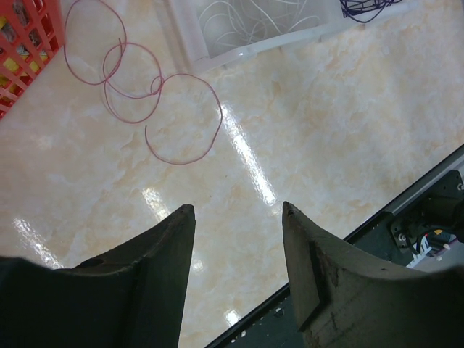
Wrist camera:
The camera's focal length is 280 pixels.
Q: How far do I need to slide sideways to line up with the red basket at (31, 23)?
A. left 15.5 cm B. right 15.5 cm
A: A
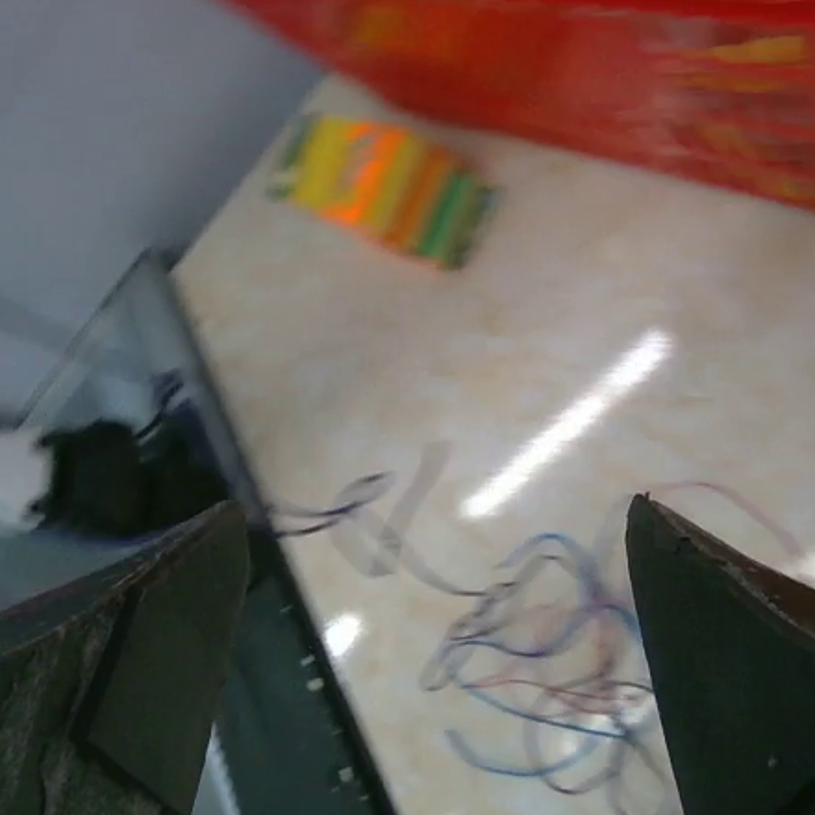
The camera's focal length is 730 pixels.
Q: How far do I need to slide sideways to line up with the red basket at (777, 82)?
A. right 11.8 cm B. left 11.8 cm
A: A
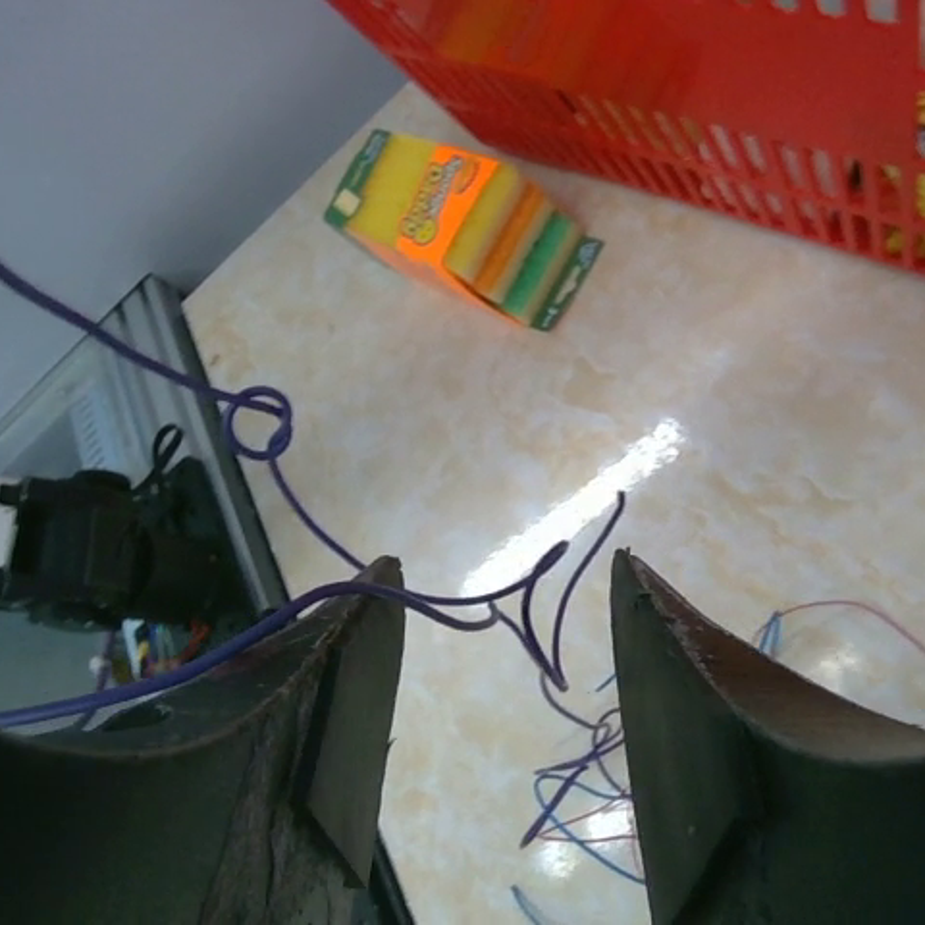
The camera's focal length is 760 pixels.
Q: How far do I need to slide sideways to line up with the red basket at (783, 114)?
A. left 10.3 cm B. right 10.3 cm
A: B
